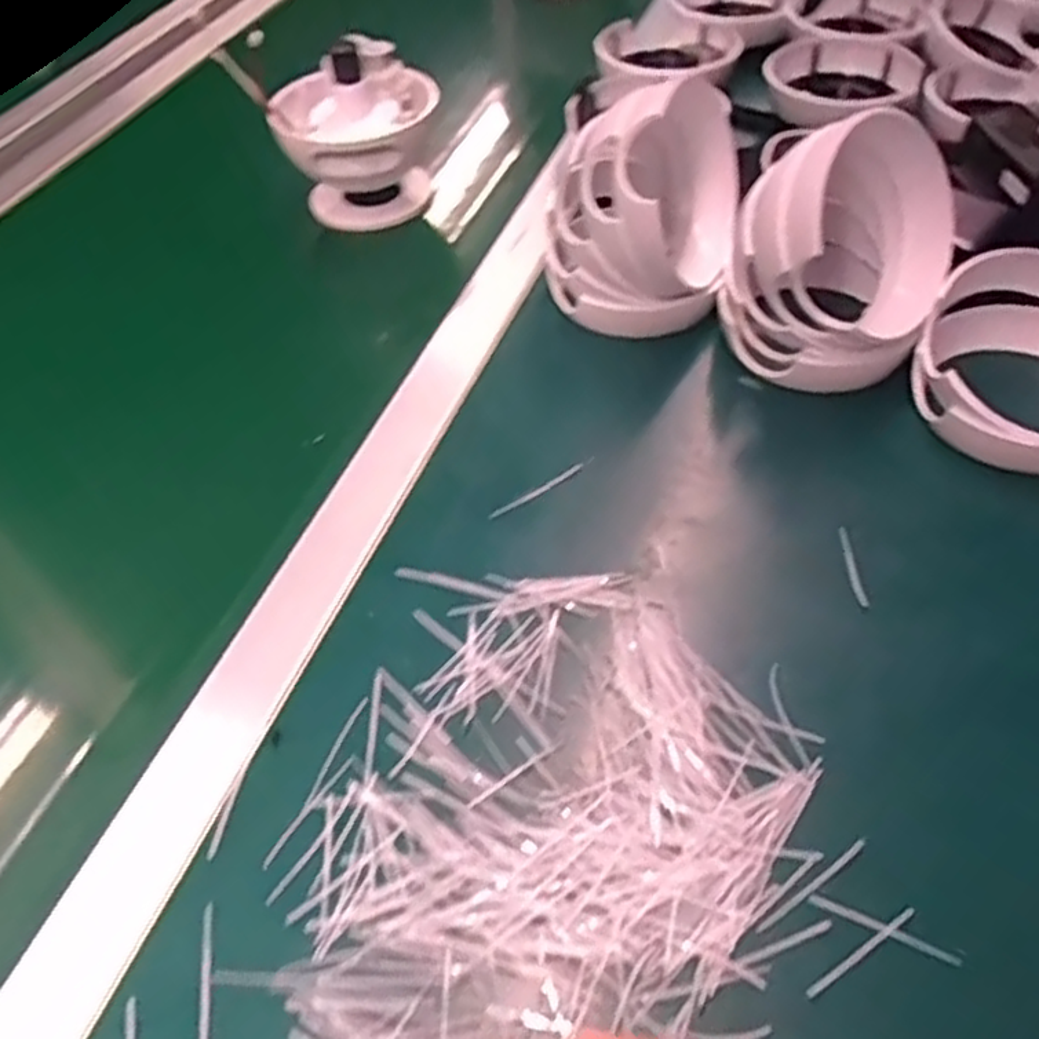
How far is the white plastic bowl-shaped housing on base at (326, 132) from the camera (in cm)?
66.9
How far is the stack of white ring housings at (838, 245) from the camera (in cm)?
50.7
